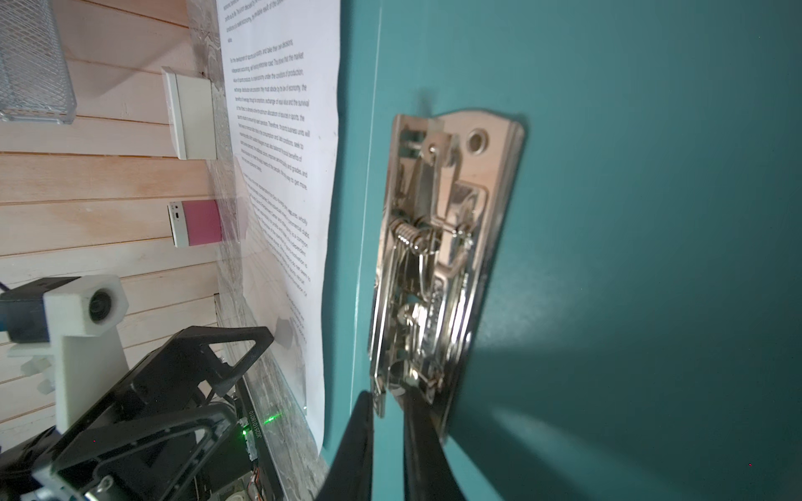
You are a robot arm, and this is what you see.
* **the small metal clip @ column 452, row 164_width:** 33 mm
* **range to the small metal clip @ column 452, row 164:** 73 mm
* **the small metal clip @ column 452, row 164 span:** 89 mm
